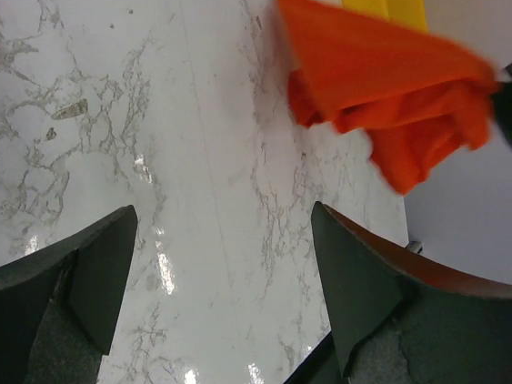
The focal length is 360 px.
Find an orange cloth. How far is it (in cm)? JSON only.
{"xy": [383, 77], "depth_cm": 29.5}
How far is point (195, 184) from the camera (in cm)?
30.1
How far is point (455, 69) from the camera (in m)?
0.281
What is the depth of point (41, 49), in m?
0.216
